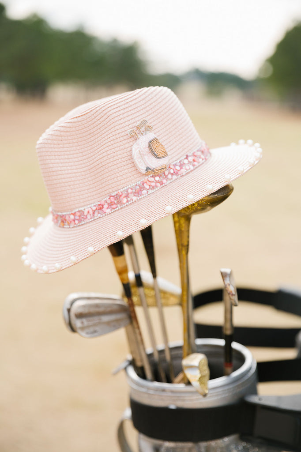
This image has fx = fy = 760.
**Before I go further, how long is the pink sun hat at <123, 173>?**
12.9 inches

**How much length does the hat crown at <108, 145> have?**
8.2 inches

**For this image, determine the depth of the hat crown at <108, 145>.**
39.1 inches

